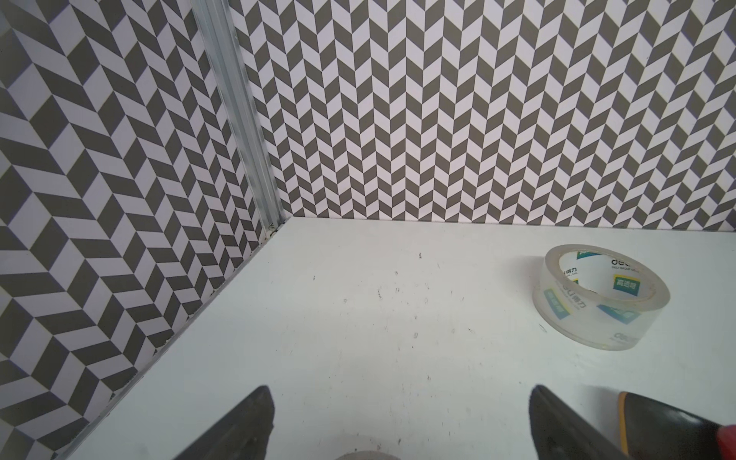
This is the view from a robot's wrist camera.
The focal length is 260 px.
Input: Given pixel x=478, y=436 and pixel x=574, y=151, return the one closer to the camera.
A. pixel x=478, y=436
B. pixel x=574, y=151
Output: A.
Input: what is distance of pixel x=624, y=115 to the camera
A. 8 cm
B. 17 cm
C. 4 cm
D. 38 cm
Output: D.
Input: what is distance between pixel x=442, y=339 and pixel x=624, y=115
A. 311 cm
B. 81 cm
C. 41 cm
D. 158 cm
Output: C.
